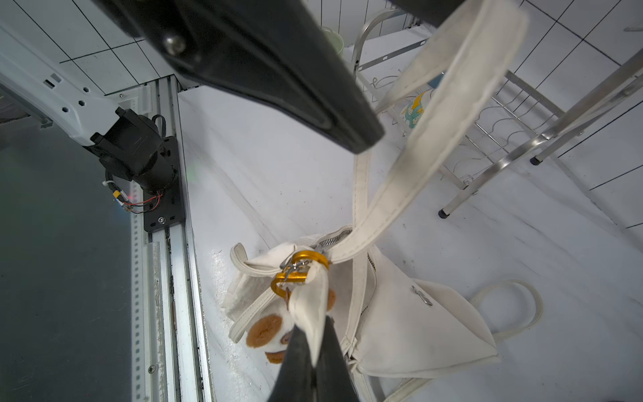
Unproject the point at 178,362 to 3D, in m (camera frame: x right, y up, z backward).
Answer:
(-0.198, -0.223, -0.333)

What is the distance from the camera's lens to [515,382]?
1.001 feet

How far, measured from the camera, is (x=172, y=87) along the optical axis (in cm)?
56.9

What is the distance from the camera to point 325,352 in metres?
0.072

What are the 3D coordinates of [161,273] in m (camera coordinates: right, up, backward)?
(-0.257, -0.116, -0.384)

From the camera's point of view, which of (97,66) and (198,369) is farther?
(97,66)

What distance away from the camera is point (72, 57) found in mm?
477

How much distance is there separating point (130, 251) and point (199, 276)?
0.140 m

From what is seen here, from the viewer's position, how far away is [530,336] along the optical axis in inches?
12.86

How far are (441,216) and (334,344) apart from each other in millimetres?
396

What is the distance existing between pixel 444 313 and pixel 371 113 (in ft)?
0.957

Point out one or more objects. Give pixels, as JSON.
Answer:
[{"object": "brown-and-white plush decoration", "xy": [266, 330]}, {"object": "gold carabiner", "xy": [296, 273]}]

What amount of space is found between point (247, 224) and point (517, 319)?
45.0 centimetres

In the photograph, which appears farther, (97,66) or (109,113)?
(97,66)

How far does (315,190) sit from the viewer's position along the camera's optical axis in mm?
436

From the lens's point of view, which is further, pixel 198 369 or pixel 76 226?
pixel 76 226

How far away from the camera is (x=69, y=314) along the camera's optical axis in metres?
0.360

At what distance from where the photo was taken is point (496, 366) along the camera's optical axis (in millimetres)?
312
